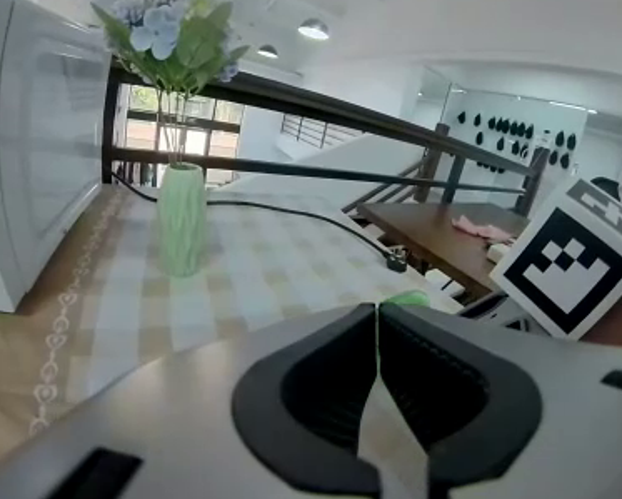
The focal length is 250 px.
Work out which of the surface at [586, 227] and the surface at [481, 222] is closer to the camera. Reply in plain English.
I'd say the surface at [586, 227].
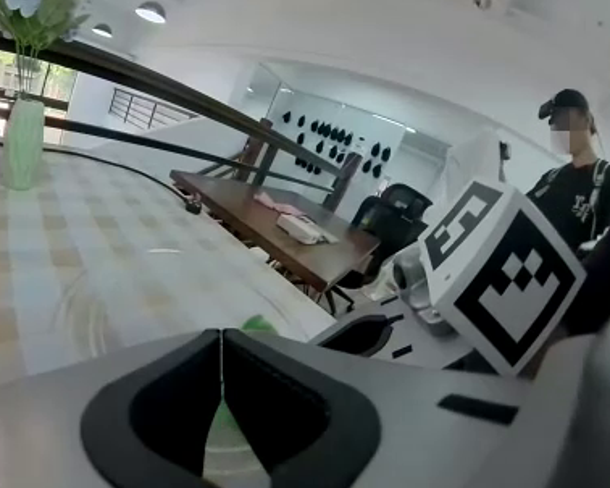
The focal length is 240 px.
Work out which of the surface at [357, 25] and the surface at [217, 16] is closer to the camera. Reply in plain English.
I'd say the surface at [357, 25].
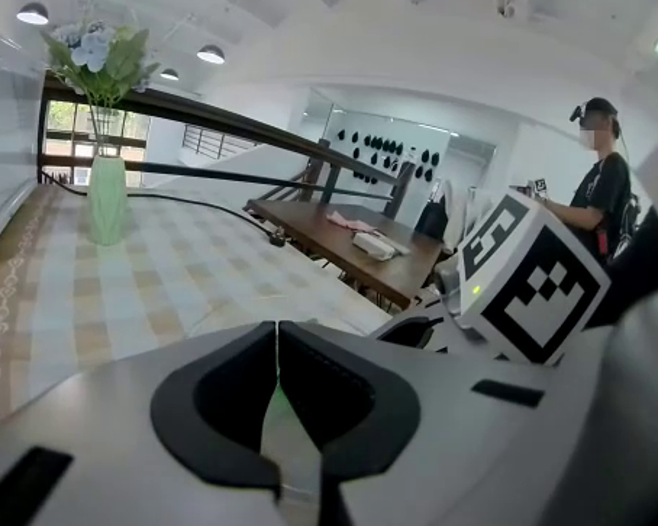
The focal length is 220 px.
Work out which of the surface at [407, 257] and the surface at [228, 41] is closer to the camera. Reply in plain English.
I'd say the surface at [407, 257].
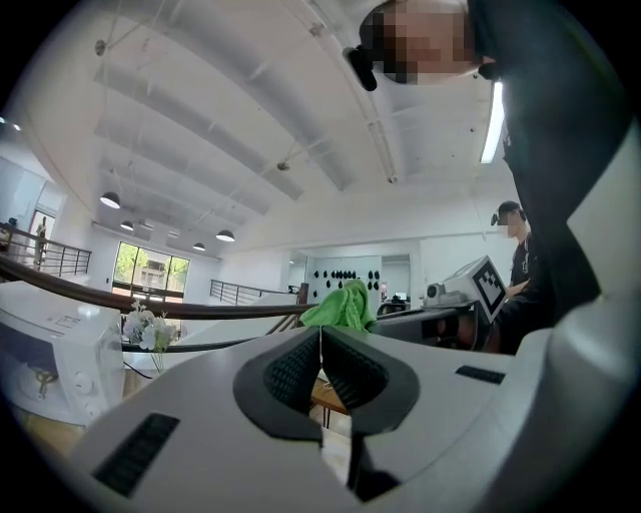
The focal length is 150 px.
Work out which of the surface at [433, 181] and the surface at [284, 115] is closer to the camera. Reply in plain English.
I'd say the surface at [284, 115].
